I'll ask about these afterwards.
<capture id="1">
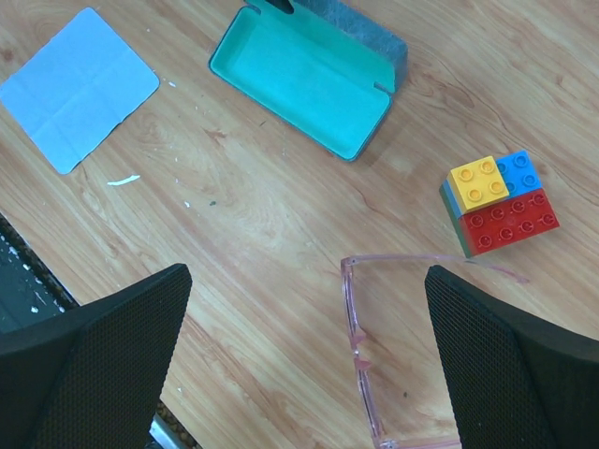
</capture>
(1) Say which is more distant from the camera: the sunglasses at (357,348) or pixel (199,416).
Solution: pixel (199,416)
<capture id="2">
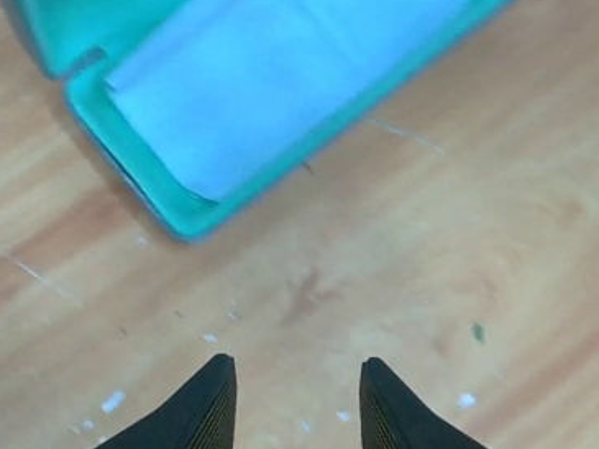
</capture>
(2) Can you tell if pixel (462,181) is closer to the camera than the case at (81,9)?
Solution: no
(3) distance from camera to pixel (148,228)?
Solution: around 9.5 inches
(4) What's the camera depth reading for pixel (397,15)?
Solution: around 10.6 inches
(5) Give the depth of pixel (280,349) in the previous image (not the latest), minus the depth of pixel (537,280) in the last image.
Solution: 3.0 inches
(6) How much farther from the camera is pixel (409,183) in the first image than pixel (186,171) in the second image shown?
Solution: 4.1 inches
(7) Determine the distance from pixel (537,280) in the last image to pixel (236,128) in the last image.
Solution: around 5.0 inches
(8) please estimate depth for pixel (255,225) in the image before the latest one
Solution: around 14.4 inches
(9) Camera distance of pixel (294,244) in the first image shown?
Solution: around 14.1 inches
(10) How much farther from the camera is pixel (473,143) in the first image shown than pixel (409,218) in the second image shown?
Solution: 3.2 inches
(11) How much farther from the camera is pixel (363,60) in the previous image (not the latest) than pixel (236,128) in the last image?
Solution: 1.8 inches
